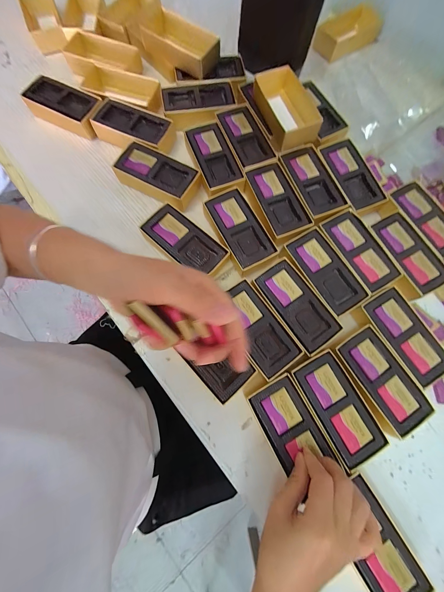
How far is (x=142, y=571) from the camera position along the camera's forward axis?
813mm

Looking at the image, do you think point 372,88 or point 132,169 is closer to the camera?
point 132,169

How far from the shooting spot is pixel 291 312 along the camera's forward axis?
0.29m

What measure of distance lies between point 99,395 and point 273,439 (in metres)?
0.20

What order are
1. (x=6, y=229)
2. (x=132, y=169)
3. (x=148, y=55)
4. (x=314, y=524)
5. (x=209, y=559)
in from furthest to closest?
1. (x=209, y=559)
2. (x=148, y=55)
3. (x=132, y=169)
4. (x=6, y=229)
5. (x=314, y=524)

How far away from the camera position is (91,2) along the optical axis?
0.45 meters

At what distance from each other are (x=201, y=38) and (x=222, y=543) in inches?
54.31

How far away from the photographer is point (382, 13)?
441 mm

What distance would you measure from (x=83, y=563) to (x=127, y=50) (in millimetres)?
662

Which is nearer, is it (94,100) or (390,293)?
(390,293)

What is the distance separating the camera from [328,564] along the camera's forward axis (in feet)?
0.61

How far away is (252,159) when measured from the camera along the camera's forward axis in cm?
34.4

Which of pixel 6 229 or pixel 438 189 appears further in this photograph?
pixel 438 189

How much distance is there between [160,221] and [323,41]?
511 mm

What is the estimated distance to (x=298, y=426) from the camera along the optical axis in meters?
0.26

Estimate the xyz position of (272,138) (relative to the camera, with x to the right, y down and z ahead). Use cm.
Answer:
(7.6, -23.5, 34.9)

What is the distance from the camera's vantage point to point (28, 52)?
43.3 centimetres

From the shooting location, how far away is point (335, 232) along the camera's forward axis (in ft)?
1.03

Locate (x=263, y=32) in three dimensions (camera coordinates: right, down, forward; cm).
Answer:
(6.8, -42.6, 37.8)

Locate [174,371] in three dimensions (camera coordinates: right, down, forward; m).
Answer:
(-0.060, 0.095, 0.294)

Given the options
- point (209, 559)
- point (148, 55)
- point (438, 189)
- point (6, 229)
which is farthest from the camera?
point (209, 559)

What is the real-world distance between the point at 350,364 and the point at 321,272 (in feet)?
0.39

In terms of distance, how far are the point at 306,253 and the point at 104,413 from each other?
31.1 cm
